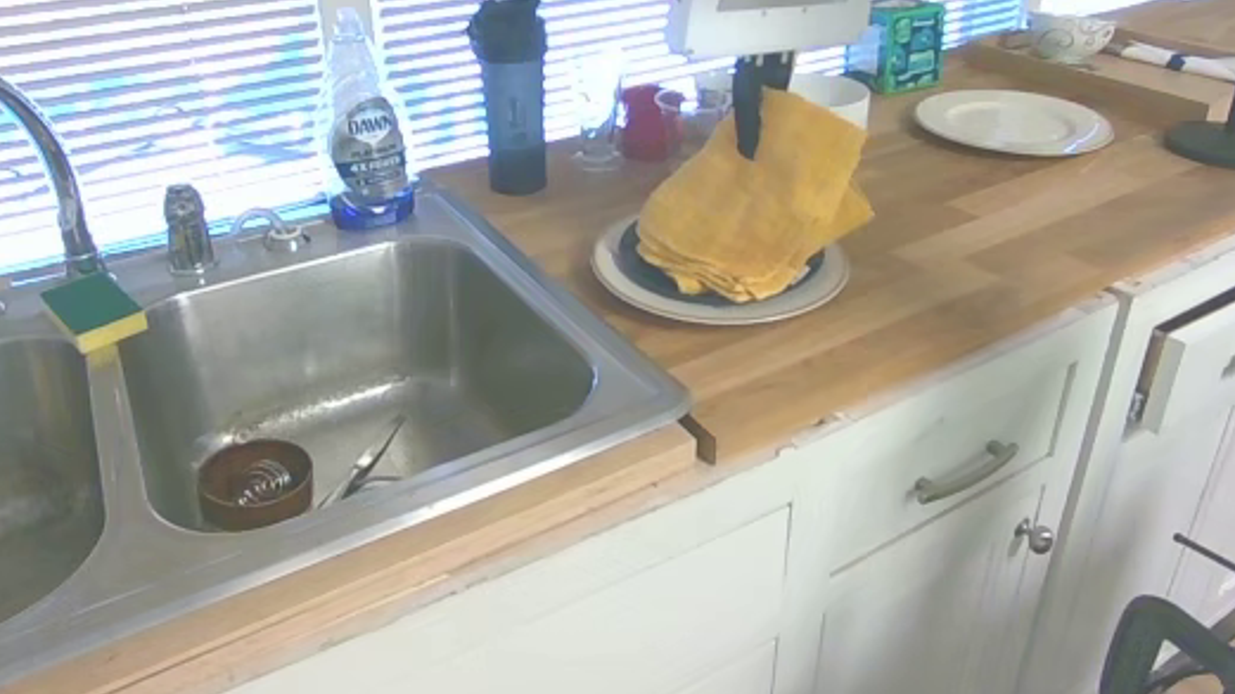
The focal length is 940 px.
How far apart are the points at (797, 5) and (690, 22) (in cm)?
10.9
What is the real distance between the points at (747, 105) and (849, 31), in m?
0.114
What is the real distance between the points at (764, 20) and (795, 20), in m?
0.034
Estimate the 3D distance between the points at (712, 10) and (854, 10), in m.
0.156
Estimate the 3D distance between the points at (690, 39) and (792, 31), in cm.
10.6
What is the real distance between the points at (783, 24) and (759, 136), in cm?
10.3
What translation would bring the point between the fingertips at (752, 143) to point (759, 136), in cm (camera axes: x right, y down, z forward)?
0.3, -0.5, -1.5
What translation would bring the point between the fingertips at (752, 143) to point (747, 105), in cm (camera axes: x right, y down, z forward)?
-1.0, -3.2, -2.8
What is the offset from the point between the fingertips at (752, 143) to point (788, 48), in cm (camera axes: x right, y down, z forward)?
2.3, -8.0, -3.9
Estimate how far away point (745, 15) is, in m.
0.777
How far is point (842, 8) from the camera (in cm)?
82.3
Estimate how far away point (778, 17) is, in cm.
79.4
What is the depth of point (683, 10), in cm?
75.4
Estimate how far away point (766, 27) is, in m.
0.792
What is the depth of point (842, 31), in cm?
83.4
